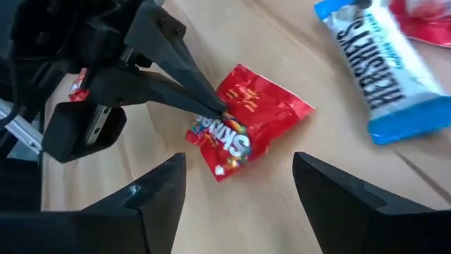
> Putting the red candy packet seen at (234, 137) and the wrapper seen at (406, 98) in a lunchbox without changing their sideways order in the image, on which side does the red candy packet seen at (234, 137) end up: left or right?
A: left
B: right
A
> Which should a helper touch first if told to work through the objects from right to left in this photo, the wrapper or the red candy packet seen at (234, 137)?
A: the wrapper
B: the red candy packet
A
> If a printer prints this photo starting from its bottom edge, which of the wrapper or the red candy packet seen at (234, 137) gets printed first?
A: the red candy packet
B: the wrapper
A
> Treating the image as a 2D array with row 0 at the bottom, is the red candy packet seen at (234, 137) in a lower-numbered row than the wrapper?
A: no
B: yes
B
